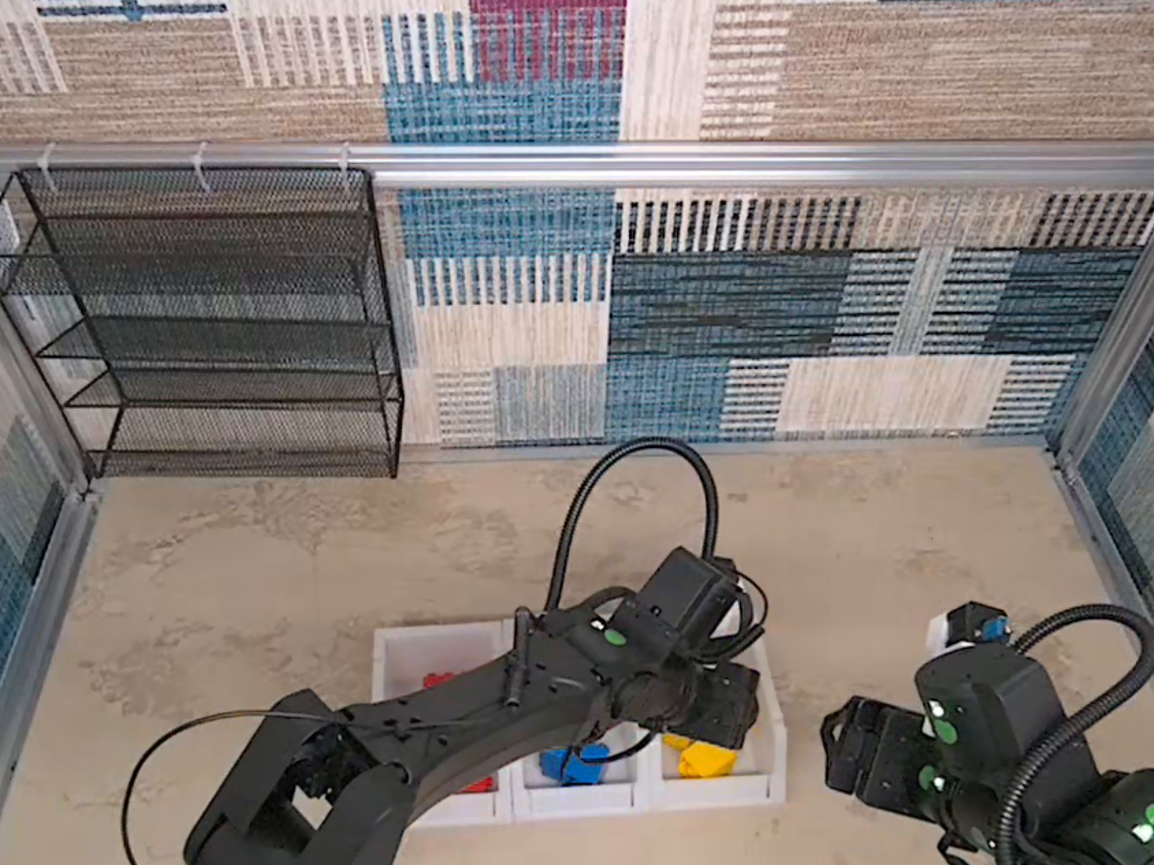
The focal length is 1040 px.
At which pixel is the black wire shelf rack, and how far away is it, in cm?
(177, 320), 111.6 cm
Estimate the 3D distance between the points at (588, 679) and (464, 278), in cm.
59.1
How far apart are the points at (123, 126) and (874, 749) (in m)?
0.83
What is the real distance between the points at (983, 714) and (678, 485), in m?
0.67
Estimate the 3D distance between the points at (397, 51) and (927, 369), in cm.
68.4
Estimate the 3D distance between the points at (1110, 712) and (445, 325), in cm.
78.3
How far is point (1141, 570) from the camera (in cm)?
114.1
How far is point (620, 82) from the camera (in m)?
0.92
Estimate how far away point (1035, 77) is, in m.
0.92
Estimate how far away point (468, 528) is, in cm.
115.8
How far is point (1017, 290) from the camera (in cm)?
111.2
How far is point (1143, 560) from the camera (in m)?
1.13
